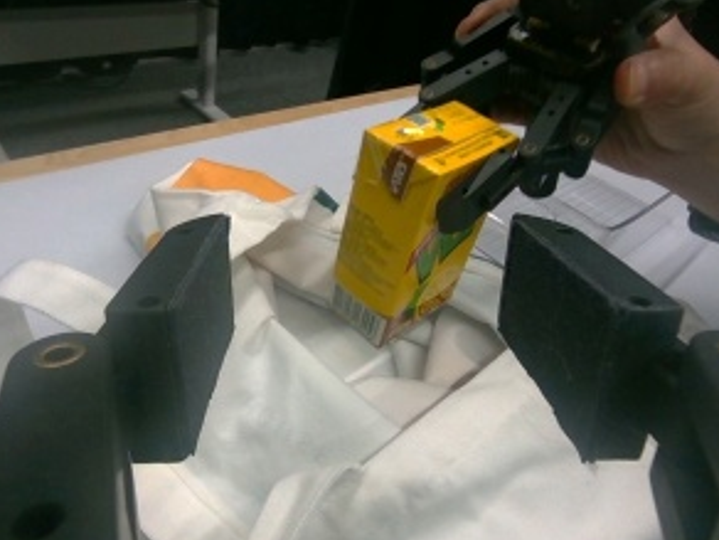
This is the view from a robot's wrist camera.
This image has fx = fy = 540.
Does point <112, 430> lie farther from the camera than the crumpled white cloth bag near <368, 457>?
No
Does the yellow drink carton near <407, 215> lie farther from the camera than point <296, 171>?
No
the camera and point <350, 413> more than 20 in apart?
No
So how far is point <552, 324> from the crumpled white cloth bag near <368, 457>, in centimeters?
15.0 cm
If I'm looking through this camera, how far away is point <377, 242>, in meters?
0.247 m
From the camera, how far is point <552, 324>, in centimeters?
9.2 cm
